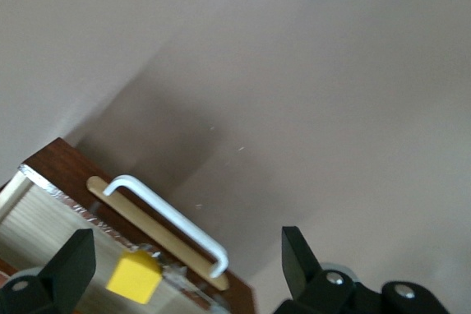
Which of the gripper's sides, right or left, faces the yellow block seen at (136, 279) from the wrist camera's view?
left
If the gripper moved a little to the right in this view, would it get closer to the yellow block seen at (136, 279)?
no
